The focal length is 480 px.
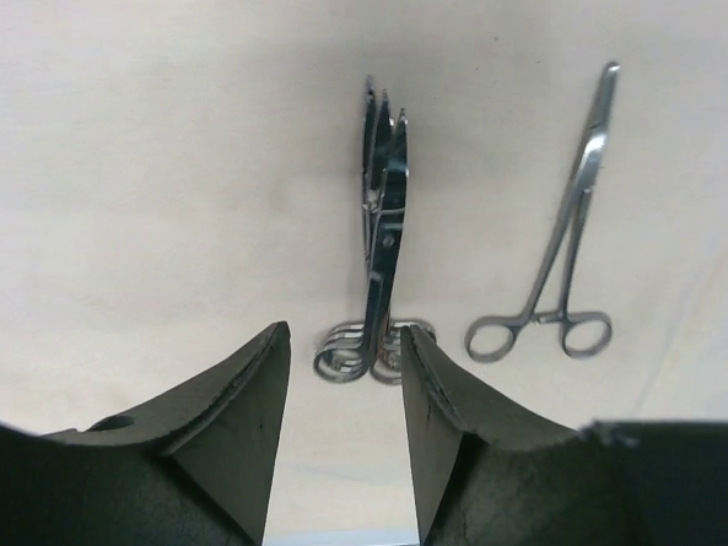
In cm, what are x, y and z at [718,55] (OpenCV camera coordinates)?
(11.4, -7.0, 15.5)

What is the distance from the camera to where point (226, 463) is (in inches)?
3.21

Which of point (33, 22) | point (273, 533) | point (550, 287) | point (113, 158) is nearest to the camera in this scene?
point (33, 22)

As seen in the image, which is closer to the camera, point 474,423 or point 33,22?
point 474,423

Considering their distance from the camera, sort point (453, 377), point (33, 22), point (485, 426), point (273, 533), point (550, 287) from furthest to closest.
point (273, 533)
point (550, 287)
point (33, 22)
point (453, 377)
point (485, 426)

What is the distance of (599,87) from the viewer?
0.159 m

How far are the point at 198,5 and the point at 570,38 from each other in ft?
0.373

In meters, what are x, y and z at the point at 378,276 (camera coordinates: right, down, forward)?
(0.006, 0.002, 0.197)

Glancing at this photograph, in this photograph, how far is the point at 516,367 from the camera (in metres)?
0.243

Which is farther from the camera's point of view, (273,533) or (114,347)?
(273,533)

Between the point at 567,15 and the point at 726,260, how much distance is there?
133 mm

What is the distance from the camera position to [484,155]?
0.567 ft

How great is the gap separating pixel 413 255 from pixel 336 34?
0.290 feet

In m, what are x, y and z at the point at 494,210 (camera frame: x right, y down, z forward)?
(0.050, -0.024, 0.187)

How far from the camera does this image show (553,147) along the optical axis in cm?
17.2

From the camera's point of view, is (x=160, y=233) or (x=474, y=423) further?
(x=160, y=233)

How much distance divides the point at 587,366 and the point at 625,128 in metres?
0.127

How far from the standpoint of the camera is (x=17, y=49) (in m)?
0.146

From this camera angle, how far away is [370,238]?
0.187 meters

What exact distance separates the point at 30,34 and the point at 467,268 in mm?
171

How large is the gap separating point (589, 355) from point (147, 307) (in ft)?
0.693

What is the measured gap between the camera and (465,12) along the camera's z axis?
0.145 meters

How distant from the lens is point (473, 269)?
0.204m
